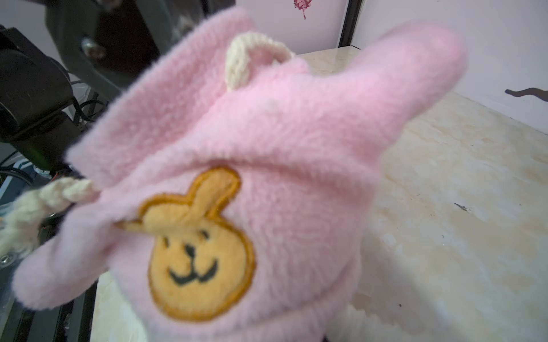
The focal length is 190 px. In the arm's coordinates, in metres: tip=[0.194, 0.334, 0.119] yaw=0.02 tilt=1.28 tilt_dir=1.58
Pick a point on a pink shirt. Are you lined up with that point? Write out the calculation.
Pink shirt: at (296, 133)
Going straight down, the gripper lands at: (263, 271)
Offset right in the picture ≈ 0.007 m
Offset up in the picture ≈ 0.004 m
Picture right, in the arm's axes = (cos(yaw), sin(yaw)) = (cos(0.02), sin(0.02)) = (1.000, 0.020)
Picture up, in the arm's axes = (-sin(yaw), cos(yaw)) = (-0.020, 1.000)
Move = offset right × picture right + offset up × picture up = 0.007 × (1.000, 0.020) + 0.004 × (-0.020, 1.000) = (0.007, 0.004) m
New position = tip + move = (0.194, 0.334) + (0.007, 0.004) = (0.201, 0.338) m
Distance to move = √(0.007² + 0.004²) = 0.008 m
Lined up (within 0.02 m)? 0.008 < 0.02, so yes
